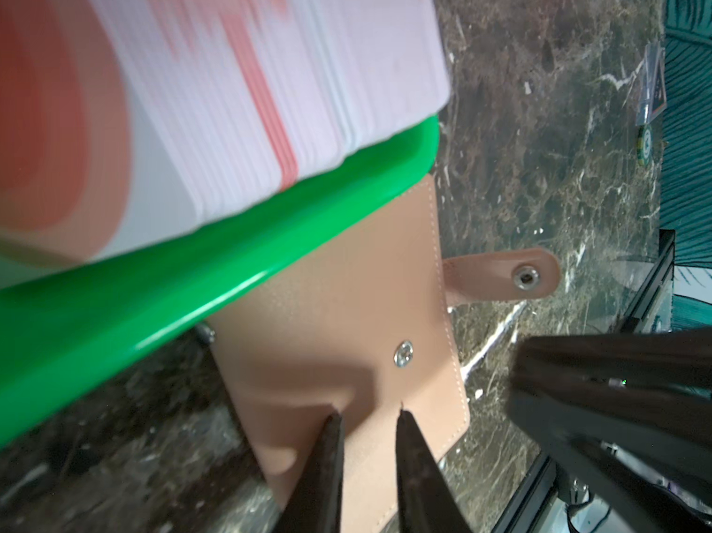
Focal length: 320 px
Q: Compared with the jaws, is the snap stud at pixel column 403, row 354 on the left or the right?
A: right
Q: Need the vertical delta between the gripper's pointing axis and the snap stud at pixel column 403, row 354 in end-effector coordinates. Report lengths in centimetres. Positive means up.
A: +1.1
Q: Report the depth value at the snap stud at pixel column 403, row 354. Report lengths in centimetres.
A: 10.6
